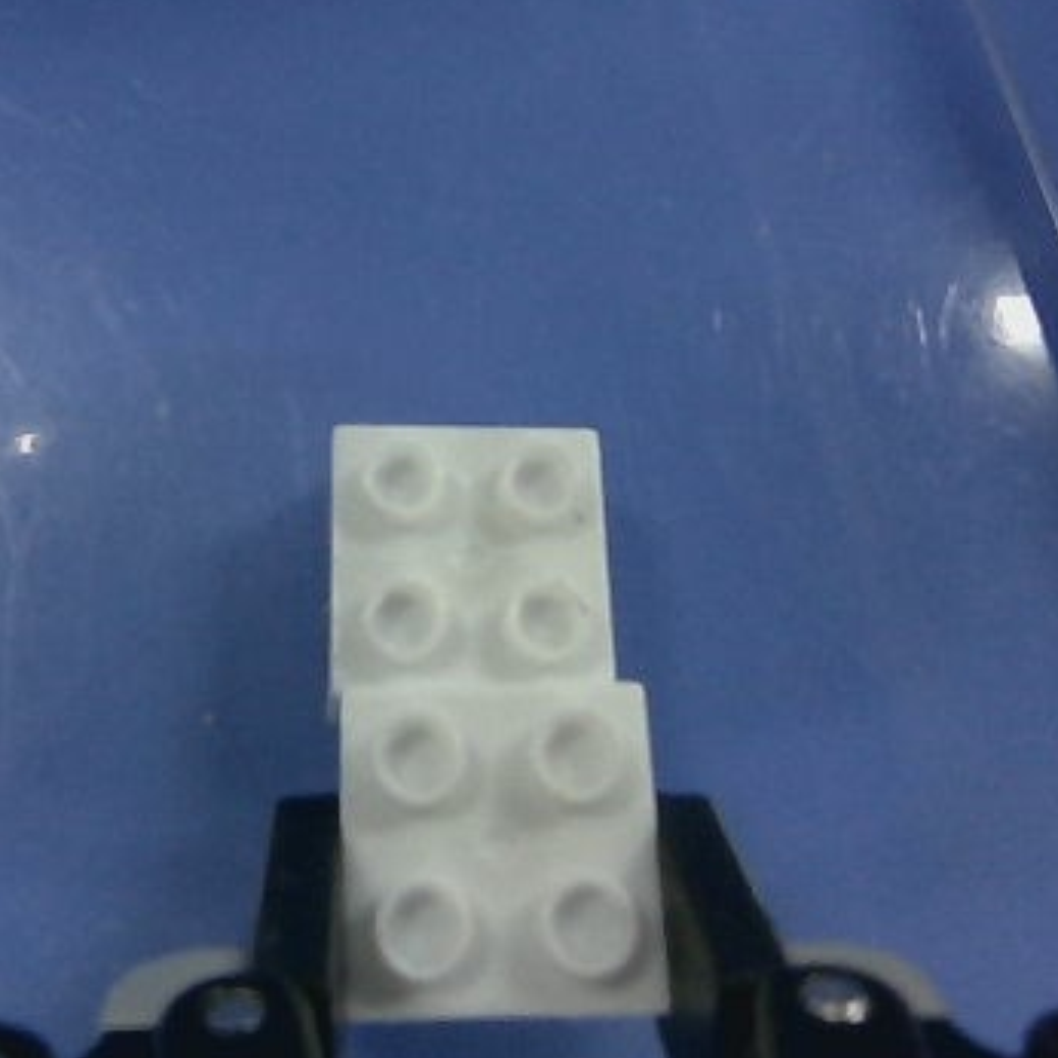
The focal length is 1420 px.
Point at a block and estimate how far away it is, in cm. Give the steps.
Location: (499, 879)
Endpoints: (499, 684), (506, 1017)
Apparent span = √((506 - 499)² + (1017 - 684)²) = 333 px
Physical span ≈ 3.2 cm
Distance from the camera = focal length · physical span / apparent span = 1420 · 3.2 / 333 = 13.6 cm
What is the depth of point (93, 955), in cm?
16.4
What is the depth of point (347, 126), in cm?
21.0
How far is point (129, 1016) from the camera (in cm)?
15.4
